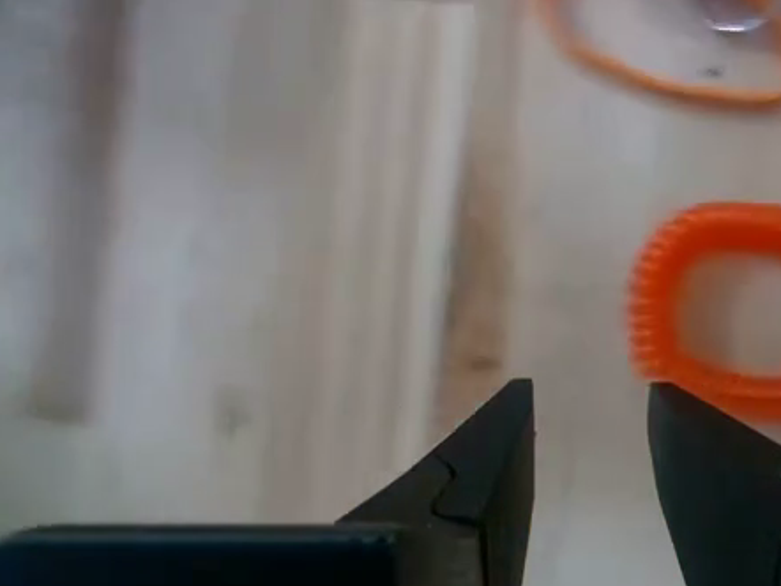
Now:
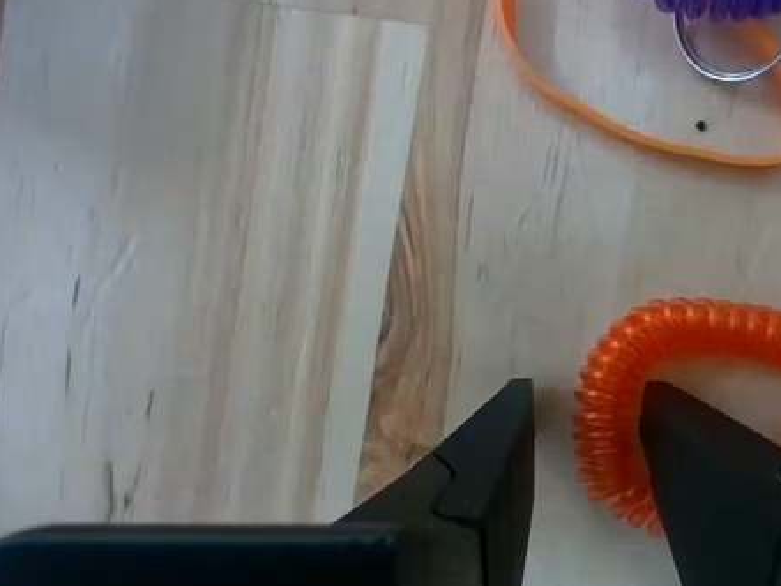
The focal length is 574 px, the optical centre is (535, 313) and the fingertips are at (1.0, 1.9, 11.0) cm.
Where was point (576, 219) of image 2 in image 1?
[609, 158]
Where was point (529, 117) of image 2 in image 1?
[568, 80]
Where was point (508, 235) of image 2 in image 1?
[553, 180]
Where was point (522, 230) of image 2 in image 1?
[565, 174]
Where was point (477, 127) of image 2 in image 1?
[524, 89]
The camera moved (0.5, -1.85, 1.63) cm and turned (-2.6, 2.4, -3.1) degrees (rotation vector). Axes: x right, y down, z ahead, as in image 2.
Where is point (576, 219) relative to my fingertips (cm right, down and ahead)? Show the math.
Match in image 1: (609, 158)
Lens distortion: small
Without the rotation = (609, 158) rotated by (2.6, -2.4, 3.1) degrees = (595, 134)
Shift in y = 134 - 219 = -85 px
Pixels from centre = 134 - 313 = -179 px
Depth = (focal length × move down - pixels from centre × move ahead) / shift = (574 × (-1.85) - (-179) × 1.63) / (-85) = (-1061.9 - (-291.77)) / (-85) = -770.13 / (-85) = 9.1 cm
Right of the camera = (x - centre x) × depth / focal length = (576 - 535) × 9.1 / 574 = 0.6 cm
Down from the camera = (y - centre y) × depth / focal length = (219 - 313) × 9.1 / 574 = -1.5 cm
From the fingertips = (right, down, depth) - fingertips = (0.6, -1.5, 9.1) - (1.0, 1.9, 11.0) = (-0.4, -3.4, -1.9) cm
Would the fingertips close on that exact spot? no
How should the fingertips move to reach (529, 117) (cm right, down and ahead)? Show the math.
Match in image 1: (568, 80)
Lens distortion: small
Without the rotation = (568, 80) rotated by (2.6, -2.4, 3.1) degrees = (558, 51)
Shift in y = 51 - 117 = -66 px
Pixels from centre = 51 - 313 = -262 px
Depth = (focal length × move down - pixels from centre × move ahead) / shift = (574 × (-1.85) - (-262) × 1.63) / (-66) = (-1061.9 - (-427.06)) / (-66) = -634.84 / (-66) = 9.6 cm
Right of the camera = (x - centre x) × depth / focal length = (529 - 535) × 9.6 / 574 = -0.1 cm
Down from the camera = (y - centre y) × depth / focal length = (117 - 313) × 9.6 / 574 = -3.3 cm
From the fingertips = (right, down, depth) - fingertips = (-0.1, -3.3, 9.6) - (1.0, 1.9, 11.0) = (-1.1, -5.2, -1.4) cm
Would the fingertips close on that exact spot? no
